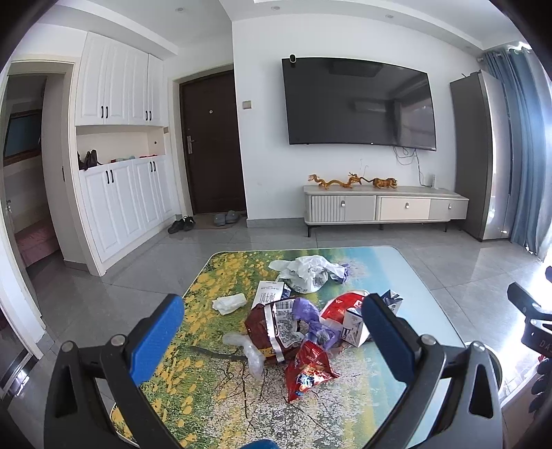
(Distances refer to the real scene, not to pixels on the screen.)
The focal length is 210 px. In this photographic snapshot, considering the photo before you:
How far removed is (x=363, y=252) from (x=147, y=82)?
9.353 feet

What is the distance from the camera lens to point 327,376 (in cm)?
23.6

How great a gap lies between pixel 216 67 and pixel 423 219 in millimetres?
2871

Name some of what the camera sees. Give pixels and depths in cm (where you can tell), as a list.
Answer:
- white plastic bag [306,271]: 41.8 cm
- red snack bag [305,371]: 22.4 cm
- crumpled tissue [229,303]: 41.9 cm
- brown wrapper [272,327]: 30.4 cm
- red-and-white carton [345,305]
- large television [358,103]: 157.7 cm

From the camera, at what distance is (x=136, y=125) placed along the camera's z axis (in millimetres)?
1801

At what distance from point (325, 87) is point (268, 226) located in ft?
4.91

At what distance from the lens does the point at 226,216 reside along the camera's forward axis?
2.40 meters

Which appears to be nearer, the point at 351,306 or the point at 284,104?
the point at 351,306

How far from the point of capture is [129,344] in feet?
0.20

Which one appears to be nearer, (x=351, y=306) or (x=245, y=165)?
(x=351, y=306)

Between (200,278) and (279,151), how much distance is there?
164.9cm

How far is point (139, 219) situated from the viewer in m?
1.98

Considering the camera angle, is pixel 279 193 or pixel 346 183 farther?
pixel 279 193

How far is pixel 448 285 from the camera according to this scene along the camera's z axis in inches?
37.97

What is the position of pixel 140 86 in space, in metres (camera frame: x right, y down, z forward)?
(-1.548, -1.702, 1.669)

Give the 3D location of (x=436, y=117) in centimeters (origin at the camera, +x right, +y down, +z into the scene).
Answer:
(176.4, -123.9, 151.3)

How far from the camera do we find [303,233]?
194.4cm

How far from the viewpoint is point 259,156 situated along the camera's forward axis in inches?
76.78
